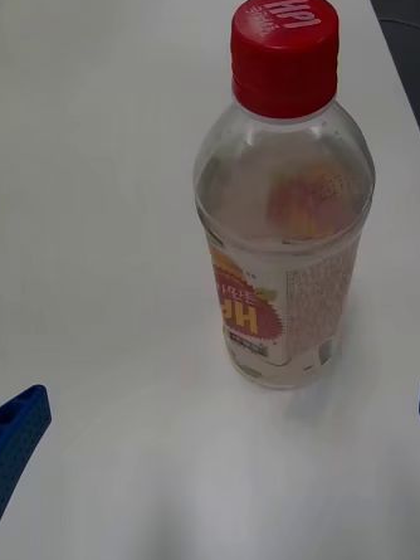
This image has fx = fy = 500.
Q: Does the bottle @ <283, 212> lie farther from the camera than the surface at <220, 370>? Return a boolean.
A: false
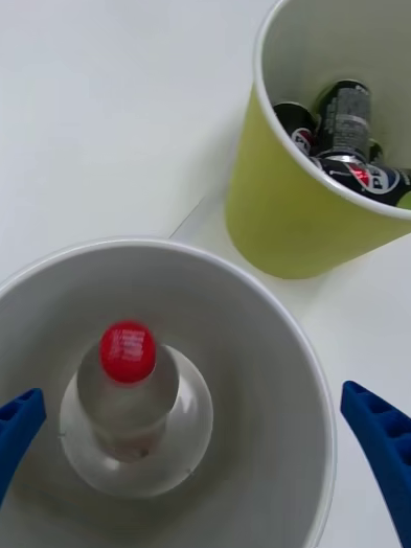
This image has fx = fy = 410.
Q: Does the gray bin @ <260, 467> lie farther from the camera than the surface at <196, 343>? Return a boolean.
A: false
